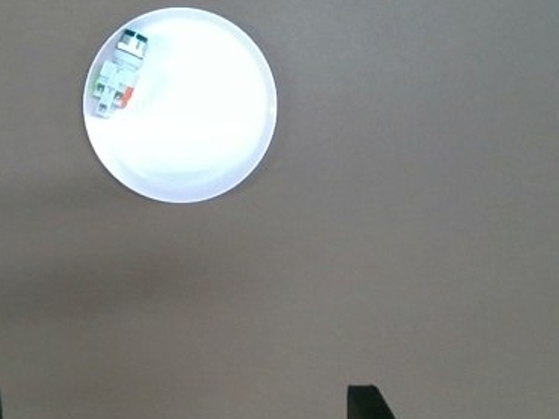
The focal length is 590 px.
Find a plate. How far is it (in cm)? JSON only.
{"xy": [201, 130], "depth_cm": 57.6}
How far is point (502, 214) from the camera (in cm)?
58.8
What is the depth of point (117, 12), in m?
0.562
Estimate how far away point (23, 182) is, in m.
0.584
